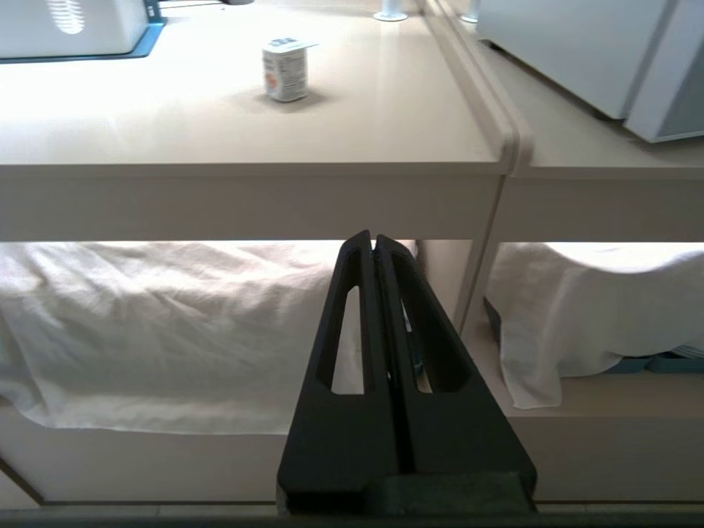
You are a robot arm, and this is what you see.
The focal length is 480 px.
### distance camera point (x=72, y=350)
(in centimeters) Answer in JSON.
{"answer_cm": 79.2}

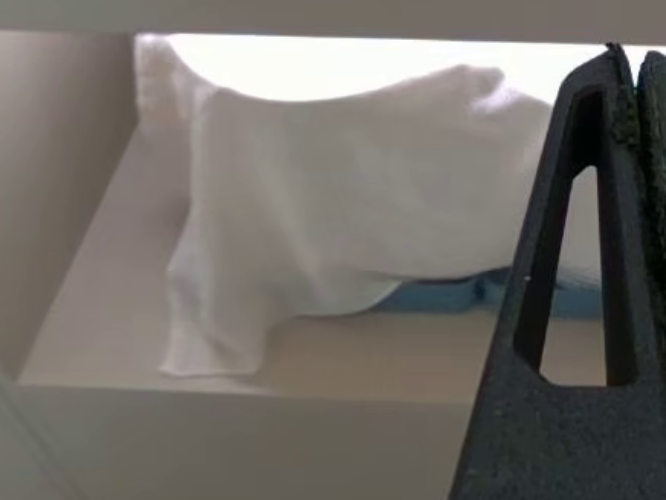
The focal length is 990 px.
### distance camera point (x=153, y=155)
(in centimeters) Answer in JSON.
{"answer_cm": 105.2}

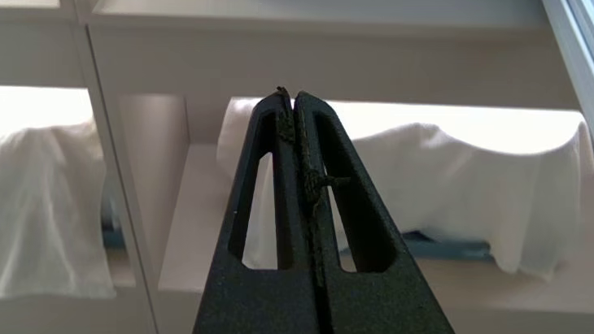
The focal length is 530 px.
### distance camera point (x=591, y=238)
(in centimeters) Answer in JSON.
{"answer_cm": 97.6}

